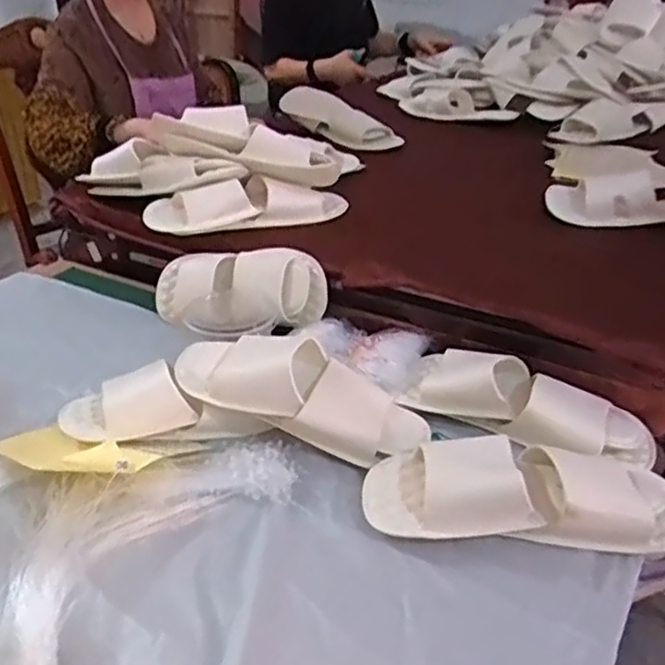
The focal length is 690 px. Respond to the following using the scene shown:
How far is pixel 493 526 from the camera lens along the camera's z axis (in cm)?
60.8

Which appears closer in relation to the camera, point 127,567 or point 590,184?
point 127,567

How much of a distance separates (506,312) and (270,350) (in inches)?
10.99

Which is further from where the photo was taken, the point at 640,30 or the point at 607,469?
the point at 640,30

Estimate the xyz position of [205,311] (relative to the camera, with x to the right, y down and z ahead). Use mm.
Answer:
(-161, -26, 873)

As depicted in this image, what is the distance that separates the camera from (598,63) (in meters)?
1.530

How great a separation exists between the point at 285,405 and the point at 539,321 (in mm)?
312

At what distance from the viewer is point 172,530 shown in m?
0.622

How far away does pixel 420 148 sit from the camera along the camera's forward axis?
1332mm

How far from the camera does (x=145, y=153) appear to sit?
103.9 centimetres

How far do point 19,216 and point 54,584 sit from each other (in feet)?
4.767

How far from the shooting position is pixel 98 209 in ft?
3.587

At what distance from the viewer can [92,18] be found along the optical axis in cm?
137.1

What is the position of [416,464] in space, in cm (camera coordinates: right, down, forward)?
(8.3, 13.1, 68.0)

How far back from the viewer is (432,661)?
52.6 cm

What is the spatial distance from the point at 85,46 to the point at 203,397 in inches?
37.99

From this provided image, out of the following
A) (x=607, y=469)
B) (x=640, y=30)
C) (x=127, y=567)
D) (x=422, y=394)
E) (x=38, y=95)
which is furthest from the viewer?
(x=640, y=30)

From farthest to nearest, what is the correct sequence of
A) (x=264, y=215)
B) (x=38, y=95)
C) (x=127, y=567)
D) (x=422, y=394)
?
(x=38, y=95)
(x=264, y=215)
(x=422, y=394)
(x=127, y=567)

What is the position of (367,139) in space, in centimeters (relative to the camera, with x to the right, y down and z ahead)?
(6.8, -37.6, 137.9)

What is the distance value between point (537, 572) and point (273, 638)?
0.236m

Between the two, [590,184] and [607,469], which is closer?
[607,469]

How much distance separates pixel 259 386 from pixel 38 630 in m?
0.291

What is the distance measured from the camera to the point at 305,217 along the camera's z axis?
1.040 m
